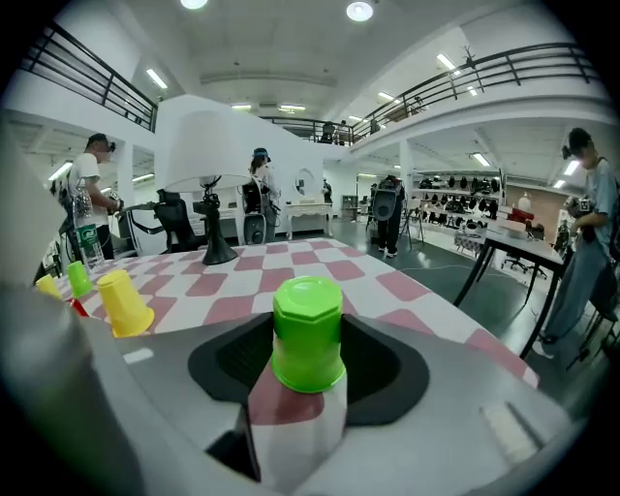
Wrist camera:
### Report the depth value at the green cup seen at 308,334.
Its depth is about 2.9in.

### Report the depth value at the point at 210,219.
Its depth is about 12.6in.

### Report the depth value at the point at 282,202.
Its depth is about 117.6in.

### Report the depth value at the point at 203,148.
Its depth is about 8.5in.

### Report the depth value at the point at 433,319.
Its depth is about 5.2in.

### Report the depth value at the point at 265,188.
Its depth is about 59.7in.

